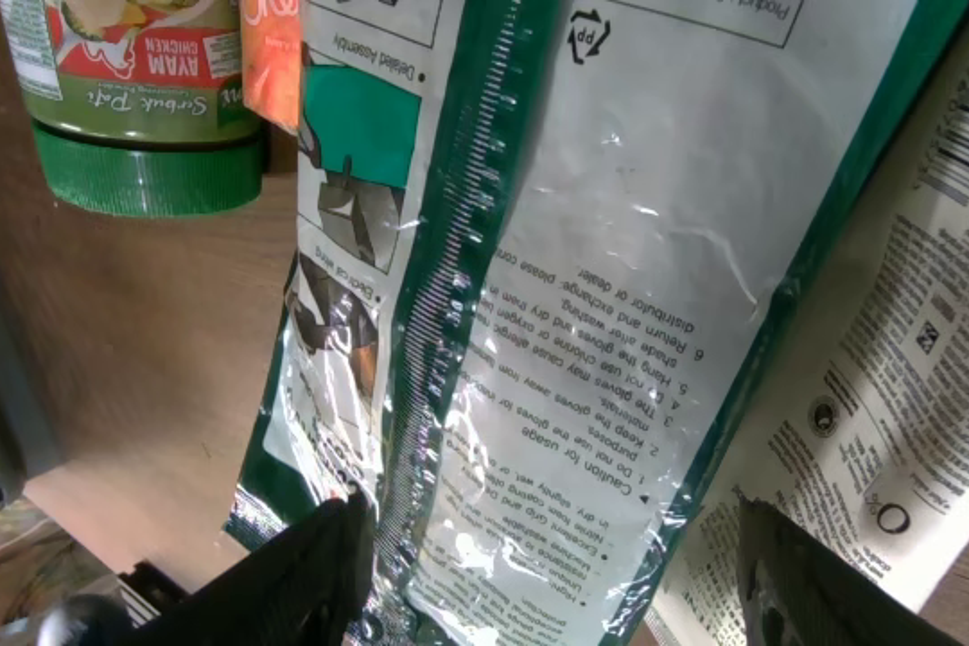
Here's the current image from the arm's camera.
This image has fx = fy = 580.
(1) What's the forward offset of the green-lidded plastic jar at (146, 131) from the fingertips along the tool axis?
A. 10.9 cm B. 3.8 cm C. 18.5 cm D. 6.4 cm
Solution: A
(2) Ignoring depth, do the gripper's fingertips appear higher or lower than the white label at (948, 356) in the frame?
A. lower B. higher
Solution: A
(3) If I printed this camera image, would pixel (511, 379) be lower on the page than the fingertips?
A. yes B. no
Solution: B
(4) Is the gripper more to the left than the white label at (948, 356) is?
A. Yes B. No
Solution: A
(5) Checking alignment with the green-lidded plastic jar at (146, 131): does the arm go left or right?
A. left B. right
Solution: A
